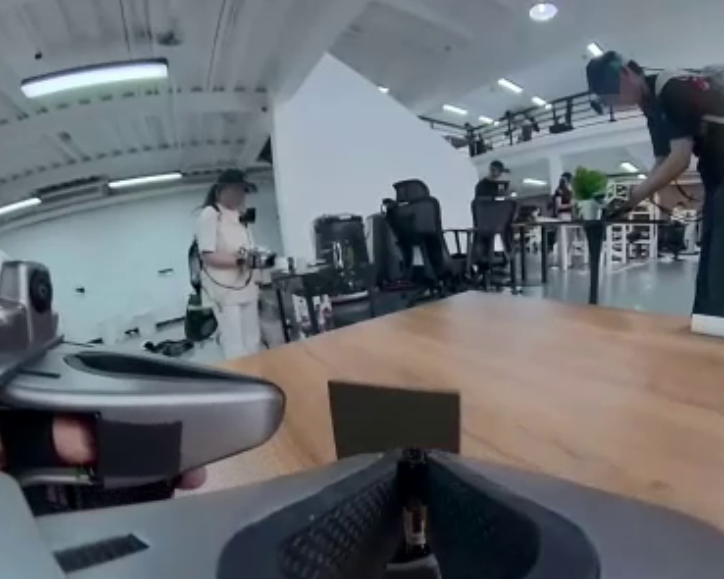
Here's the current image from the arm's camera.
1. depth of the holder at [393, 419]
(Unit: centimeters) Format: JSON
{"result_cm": 16.4}
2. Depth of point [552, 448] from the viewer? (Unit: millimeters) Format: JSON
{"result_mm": 257}
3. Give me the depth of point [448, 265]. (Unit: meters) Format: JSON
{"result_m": 2.180}
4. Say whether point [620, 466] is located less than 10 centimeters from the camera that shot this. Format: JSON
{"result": false}
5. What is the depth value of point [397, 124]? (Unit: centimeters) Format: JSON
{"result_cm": 404.4}
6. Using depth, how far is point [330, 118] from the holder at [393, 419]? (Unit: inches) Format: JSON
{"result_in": 151.9}
